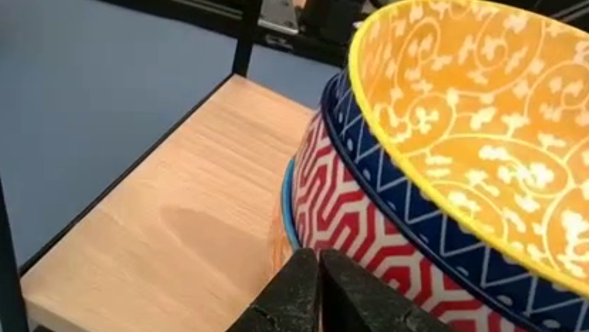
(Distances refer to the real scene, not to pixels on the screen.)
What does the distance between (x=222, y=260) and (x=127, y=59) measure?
0.24 metres

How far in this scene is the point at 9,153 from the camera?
245mm

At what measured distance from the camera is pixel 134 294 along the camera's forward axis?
0.16m

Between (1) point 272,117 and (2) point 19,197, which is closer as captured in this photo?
(2) point 19,197

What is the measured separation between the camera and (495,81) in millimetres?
178

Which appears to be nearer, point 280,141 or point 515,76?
point 515,76

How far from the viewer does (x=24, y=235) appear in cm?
20.9

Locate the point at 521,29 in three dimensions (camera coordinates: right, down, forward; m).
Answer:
(0.081, -0.049, 0.170)

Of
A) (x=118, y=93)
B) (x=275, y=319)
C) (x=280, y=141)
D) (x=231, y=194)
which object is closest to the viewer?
(x=275, y=319)

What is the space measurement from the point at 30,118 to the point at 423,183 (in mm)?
259

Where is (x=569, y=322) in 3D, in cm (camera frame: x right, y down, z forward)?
(5.1, 2.9, 8.5)

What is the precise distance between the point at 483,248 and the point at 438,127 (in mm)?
100

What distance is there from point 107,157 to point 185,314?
14.3 centimetres

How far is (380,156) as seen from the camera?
0.10 meters

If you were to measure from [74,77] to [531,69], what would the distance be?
0.28 meters

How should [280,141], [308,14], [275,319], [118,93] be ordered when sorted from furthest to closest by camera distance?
[308,14], [118,93], [280,141], [275,319]

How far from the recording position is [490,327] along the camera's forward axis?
90 mm

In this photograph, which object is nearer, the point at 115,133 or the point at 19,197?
the point at 19,197

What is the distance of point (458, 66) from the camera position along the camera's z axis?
0.570 feet

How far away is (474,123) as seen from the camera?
0.18 m

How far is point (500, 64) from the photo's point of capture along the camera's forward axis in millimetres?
175

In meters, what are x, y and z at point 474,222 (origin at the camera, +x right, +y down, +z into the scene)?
(0.034, 0.011, 0.088)

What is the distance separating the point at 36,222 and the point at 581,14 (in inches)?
20.78
